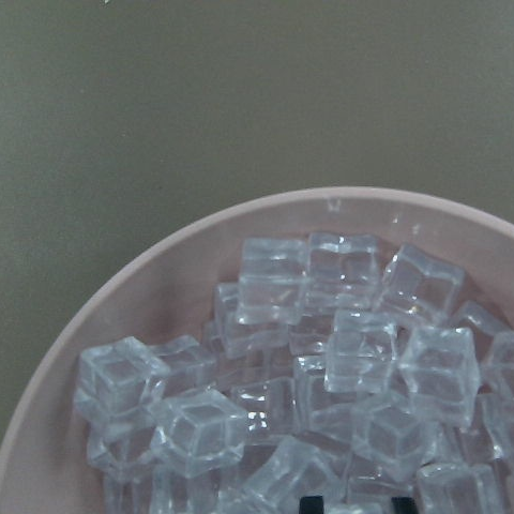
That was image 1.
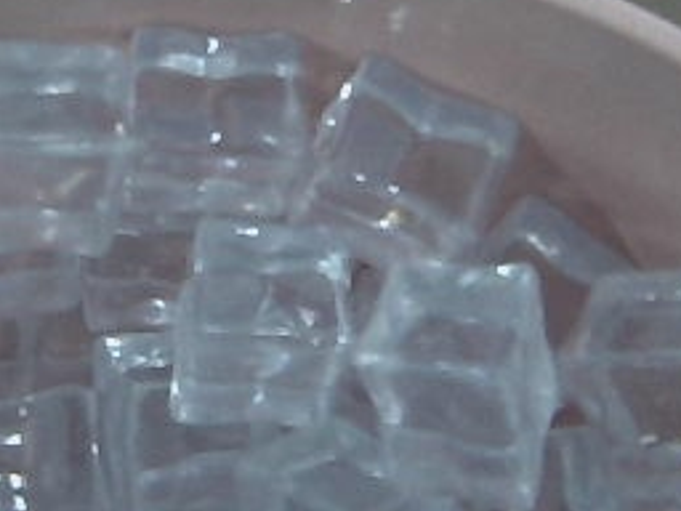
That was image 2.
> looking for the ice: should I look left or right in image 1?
Right.
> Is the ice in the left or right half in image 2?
Right.
